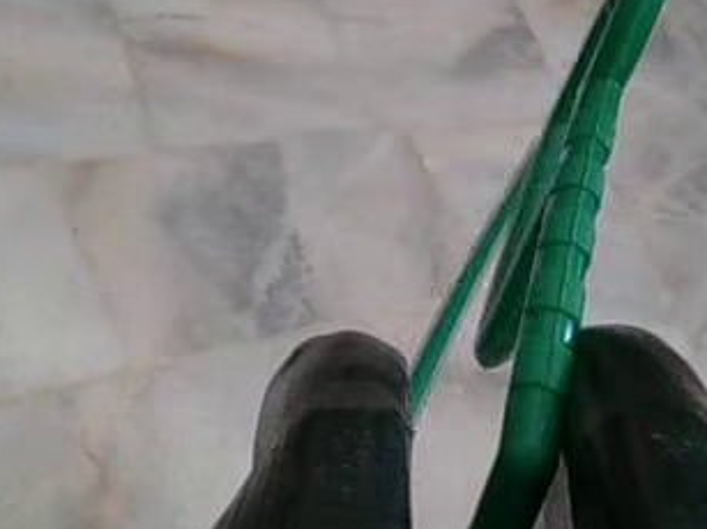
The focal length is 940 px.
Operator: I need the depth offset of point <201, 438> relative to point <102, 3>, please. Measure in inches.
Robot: -11.0
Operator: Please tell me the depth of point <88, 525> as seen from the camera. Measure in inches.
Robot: 32.2
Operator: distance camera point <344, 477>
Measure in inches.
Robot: 2.7
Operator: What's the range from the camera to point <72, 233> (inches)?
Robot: 38.5
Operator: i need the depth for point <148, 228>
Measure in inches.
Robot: 39.6
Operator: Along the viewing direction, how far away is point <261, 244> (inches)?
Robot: 40.8
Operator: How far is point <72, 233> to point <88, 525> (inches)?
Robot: 12.3
